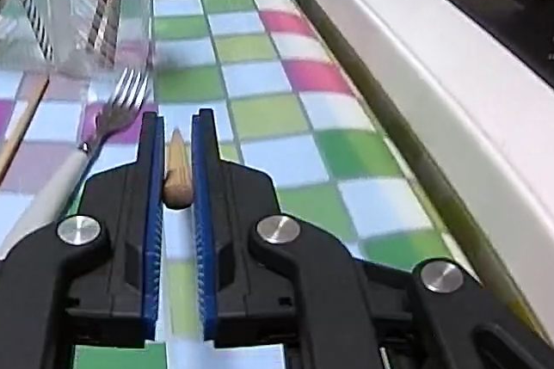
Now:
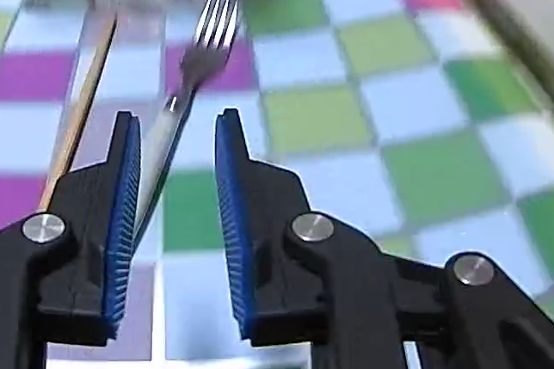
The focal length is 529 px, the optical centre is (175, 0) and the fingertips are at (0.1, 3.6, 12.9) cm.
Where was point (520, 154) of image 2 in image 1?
[373, 205]
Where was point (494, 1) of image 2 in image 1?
[371, 87]
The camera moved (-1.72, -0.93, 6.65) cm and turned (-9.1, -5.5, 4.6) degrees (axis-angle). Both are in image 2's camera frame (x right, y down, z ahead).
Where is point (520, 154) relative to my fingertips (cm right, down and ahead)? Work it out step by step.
Same point in image 1: (373, 205)
Lens distortion: too large to triangulate
Estimated depth ≈ 20.2 cm
Right of the camera ≈ 16.2 cm
Down from the camera ≈ 7.2 cm
From the fingertips = (right, down, depth) - fingertips = (16.2, 7.2, 20.2) - (0.1, 3.6, 12.9) = (16.1, 3.6, 7.3) cm
If I closed now, would that point be between the fingertips? no
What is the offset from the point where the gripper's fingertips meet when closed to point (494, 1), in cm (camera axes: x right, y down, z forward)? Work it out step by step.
Same point in image 1: (371, 87)
Lens distortion: too large to triangulate
Estimated depth ≈ 29.4 cm
Right of the camera ≈ 20.4 cm
Down from the camera ≈ 0.0 cm
From the fingertips = (right, down, depth) - fingertips = (20.4, 0.0, 29.4) - (0.1, 3.6, 12.9) = (20.3, -3.6, 16.5) cm
If I closed now, would that point be between the fingertips? no
